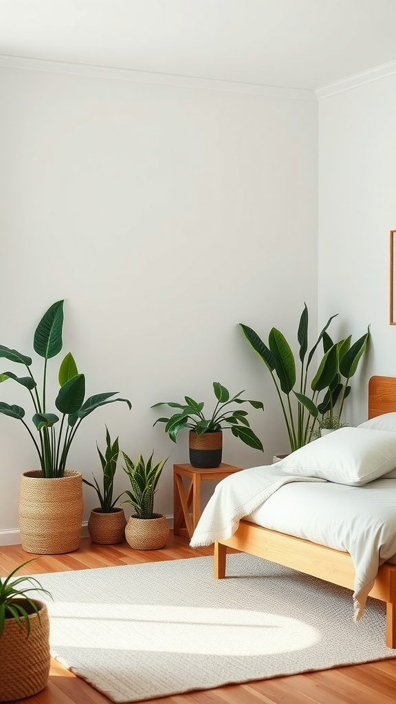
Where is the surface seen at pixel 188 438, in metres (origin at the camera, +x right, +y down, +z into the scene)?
(-0.06, 0.53, 5.25)

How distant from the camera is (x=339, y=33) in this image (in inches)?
172

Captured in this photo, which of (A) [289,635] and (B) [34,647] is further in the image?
(A) [289,635]

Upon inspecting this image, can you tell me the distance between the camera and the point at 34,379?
465cm

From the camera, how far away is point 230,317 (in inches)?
212

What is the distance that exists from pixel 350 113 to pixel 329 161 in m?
0.34

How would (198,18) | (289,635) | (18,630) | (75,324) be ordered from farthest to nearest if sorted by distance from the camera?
(75,324) → (198,18) → (289,635) → (18,630)

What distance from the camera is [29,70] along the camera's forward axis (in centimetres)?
476

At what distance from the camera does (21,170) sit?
476 cm

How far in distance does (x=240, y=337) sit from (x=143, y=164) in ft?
3.98

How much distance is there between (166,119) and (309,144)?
103 cm

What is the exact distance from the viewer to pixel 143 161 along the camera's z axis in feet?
16.7

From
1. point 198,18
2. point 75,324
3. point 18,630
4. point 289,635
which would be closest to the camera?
point 18,630

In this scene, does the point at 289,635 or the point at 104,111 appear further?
the point at 104,111

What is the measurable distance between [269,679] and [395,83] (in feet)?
11.3

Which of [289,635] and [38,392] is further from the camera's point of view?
[38,392]

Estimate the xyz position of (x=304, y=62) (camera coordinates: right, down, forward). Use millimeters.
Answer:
(600, -1634, 4906)

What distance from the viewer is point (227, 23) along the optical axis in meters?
4.22

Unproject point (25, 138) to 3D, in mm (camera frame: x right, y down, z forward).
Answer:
(-946, -1172, 4766)

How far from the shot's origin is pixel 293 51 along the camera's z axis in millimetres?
4668

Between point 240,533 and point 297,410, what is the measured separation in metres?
1.78

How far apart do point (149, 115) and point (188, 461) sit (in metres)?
2.07

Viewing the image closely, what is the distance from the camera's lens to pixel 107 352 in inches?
197
